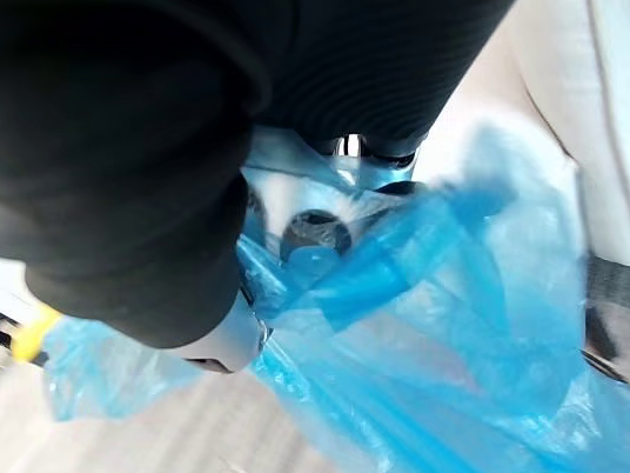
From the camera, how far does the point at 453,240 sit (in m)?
0.143

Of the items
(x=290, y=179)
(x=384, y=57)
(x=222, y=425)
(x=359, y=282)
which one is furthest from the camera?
(x=222, y=425)

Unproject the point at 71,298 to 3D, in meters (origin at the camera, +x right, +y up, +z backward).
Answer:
(-0.042, -0.011, -0.057)

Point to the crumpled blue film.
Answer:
[411, 315]

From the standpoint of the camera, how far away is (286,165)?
93mm

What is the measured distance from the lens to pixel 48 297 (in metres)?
0.057

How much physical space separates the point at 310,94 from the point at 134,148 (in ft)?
0.116

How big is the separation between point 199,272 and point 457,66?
61 mm

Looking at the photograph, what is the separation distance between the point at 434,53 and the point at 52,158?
2.40 inches

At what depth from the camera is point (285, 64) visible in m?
0.060

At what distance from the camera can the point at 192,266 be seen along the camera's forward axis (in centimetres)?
6.4

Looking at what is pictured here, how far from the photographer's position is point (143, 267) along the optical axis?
0.058 meters

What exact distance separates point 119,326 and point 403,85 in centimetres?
7.2

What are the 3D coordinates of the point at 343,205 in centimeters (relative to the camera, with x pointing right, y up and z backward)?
(0.9, 1.0, -11.4)

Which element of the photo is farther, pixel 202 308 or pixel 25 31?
pixel 202 308

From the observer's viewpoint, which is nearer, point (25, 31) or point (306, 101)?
point (25, 31)

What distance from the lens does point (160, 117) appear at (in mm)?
47

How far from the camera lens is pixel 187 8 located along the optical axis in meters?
0.044
